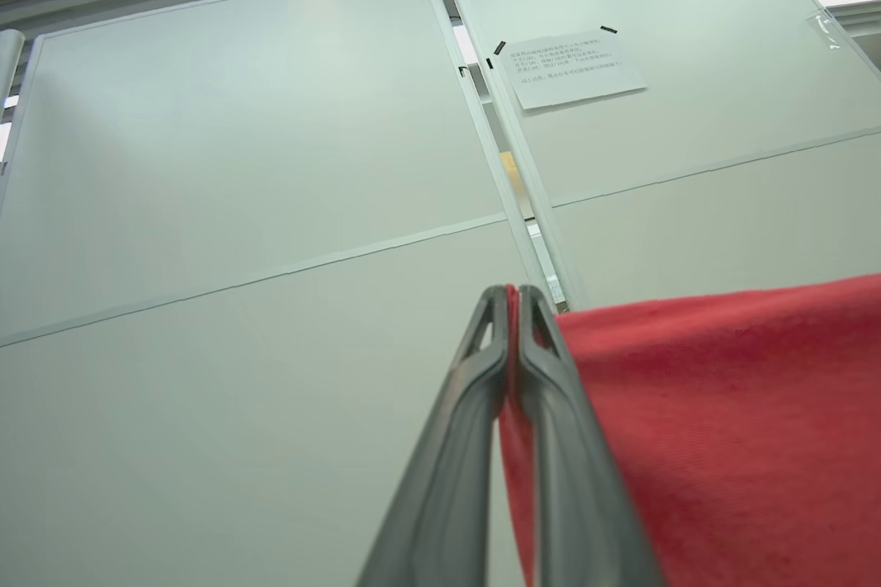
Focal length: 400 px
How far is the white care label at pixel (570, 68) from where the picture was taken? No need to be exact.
I'd say 38 in.
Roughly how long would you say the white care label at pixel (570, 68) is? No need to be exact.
It comes to about 12 in.
